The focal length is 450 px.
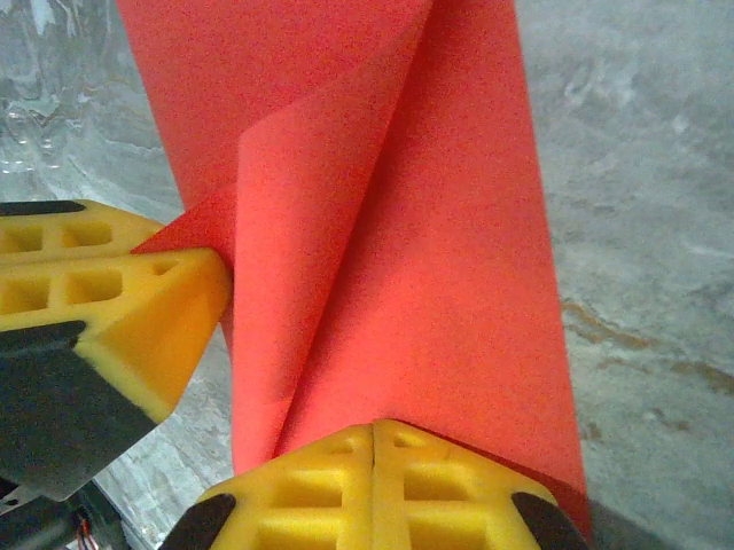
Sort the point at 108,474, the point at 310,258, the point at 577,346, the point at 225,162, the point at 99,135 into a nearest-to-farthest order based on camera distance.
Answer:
the point at 577,346, the point at 310,258, the point at 225,162, the point at 99,135, the point at 108,474

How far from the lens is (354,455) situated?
76 mm

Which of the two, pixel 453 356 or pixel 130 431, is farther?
pixel 130 431

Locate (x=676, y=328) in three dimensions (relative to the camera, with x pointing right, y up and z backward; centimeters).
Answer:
(3.7, -0.6, -5.3)

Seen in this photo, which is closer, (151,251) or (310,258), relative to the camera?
(310,258)

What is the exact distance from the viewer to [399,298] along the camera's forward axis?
0.078 m

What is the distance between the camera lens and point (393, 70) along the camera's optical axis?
0.064 metres

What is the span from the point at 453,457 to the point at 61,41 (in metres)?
0.181

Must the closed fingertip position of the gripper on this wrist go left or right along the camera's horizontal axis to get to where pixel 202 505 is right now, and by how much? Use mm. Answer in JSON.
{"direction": "left", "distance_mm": 24}

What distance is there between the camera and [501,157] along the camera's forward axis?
0.060 meters

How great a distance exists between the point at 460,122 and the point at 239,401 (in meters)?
0.085

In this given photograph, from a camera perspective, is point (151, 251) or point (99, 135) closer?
point (151, 251)

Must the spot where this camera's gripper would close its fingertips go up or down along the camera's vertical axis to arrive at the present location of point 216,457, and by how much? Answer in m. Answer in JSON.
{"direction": "down", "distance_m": 0.033}

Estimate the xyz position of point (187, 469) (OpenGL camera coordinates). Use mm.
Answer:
(-79, -85, -194)

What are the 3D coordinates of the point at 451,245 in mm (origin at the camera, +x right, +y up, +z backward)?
(13, 5, -68)

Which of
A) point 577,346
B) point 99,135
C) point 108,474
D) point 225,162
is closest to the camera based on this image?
point 577,346

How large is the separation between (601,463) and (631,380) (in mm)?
15

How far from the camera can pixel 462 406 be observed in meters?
0.076

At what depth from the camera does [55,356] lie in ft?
0.267

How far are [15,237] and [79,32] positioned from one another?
7.9 centimetres

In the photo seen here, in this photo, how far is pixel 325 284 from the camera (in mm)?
88

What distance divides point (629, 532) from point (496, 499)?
2.1 cm

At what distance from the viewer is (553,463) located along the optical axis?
6.9 centimetres

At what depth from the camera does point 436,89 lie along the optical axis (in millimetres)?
63

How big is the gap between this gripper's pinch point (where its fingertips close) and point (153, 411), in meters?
0.052

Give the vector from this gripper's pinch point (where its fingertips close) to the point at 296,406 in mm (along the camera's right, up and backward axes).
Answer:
(-19, 3, -18)

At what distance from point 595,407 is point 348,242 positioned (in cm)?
4.8
